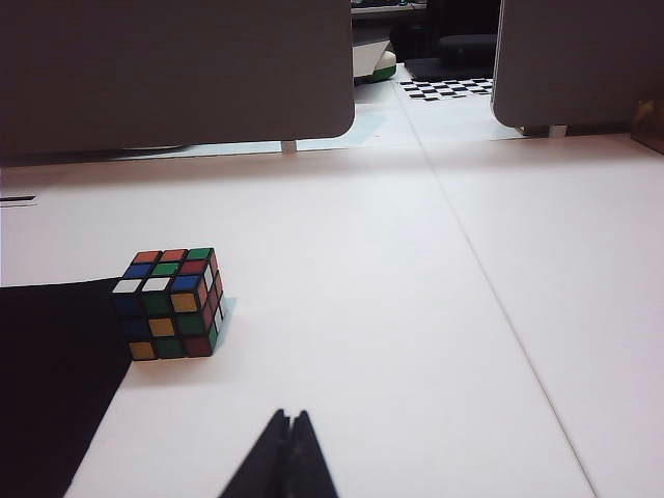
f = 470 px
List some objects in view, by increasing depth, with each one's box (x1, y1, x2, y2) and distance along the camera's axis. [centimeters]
1. rubik's cube: [112, 248, 225, 360]; 31.1 cm
2. black cloth: [0, 279, 131, 498]; 33.9 cm
3. dark gray divider panel: [493, 0, 664, 127]; 64.1 cm
4. dark gray divider panel: [0, 0, 354, 156]; 64.5 cm
5. black and white checkerboard: [399, 78, 493, 102]; 100.5 cm

